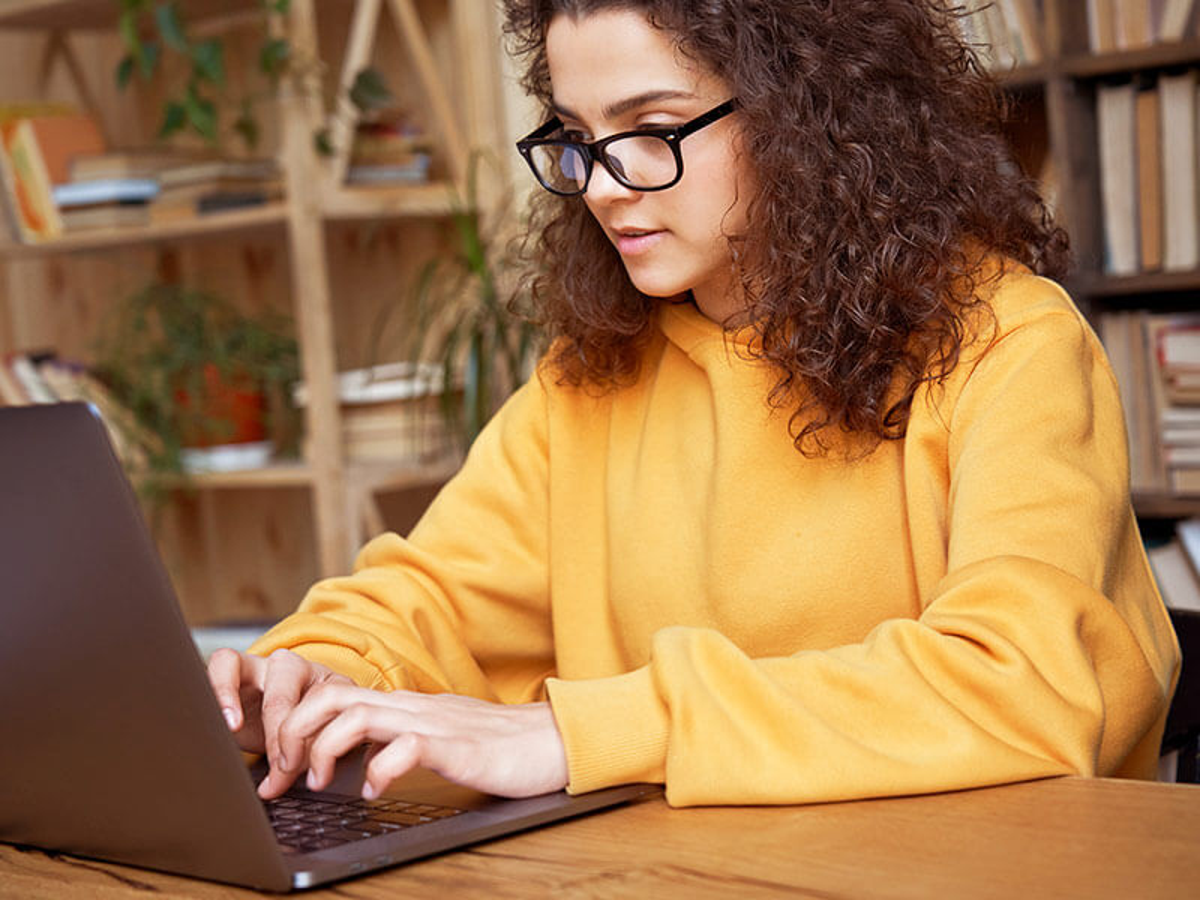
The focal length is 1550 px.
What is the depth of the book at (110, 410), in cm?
299.6
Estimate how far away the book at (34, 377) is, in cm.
311.7
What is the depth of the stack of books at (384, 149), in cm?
282.8
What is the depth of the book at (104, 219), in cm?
299.2
